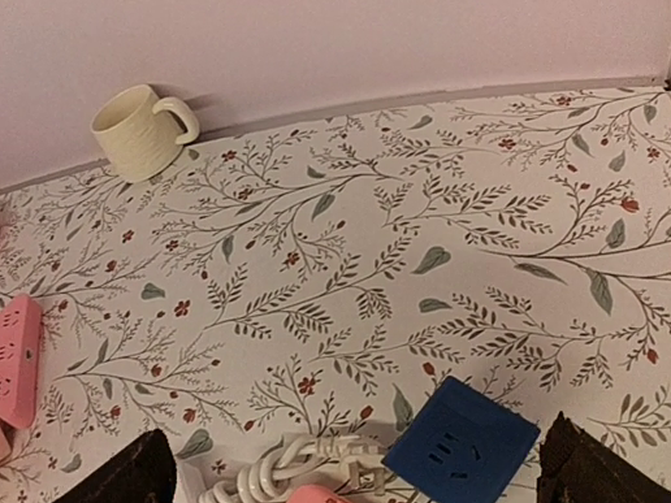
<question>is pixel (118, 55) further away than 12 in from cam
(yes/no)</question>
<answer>yes</answer>
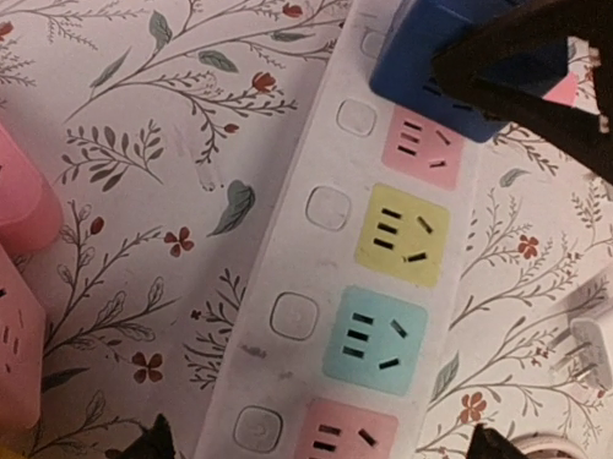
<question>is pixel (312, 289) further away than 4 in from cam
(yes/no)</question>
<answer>yes</answer>
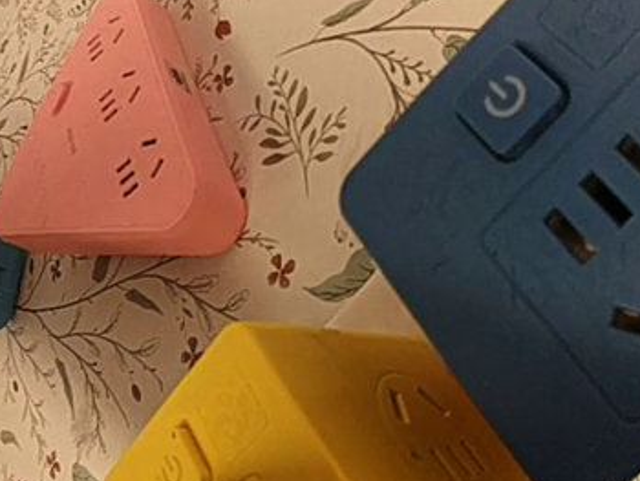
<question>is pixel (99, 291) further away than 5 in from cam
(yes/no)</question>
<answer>yes</answer>
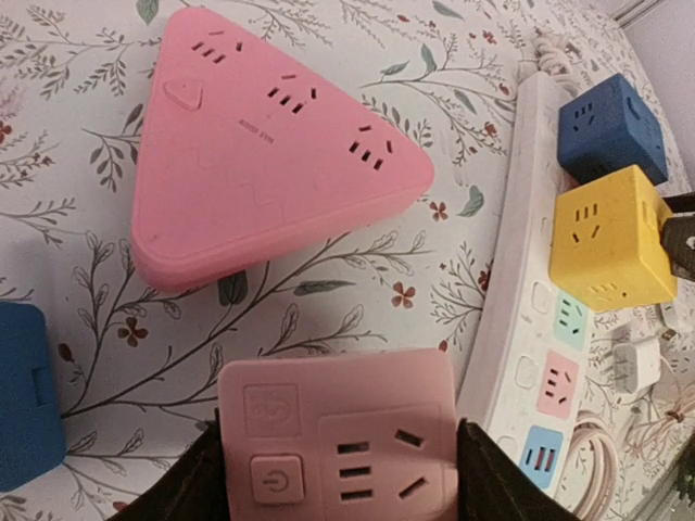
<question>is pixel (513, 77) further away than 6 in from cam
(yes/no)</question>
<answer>yes</answer>
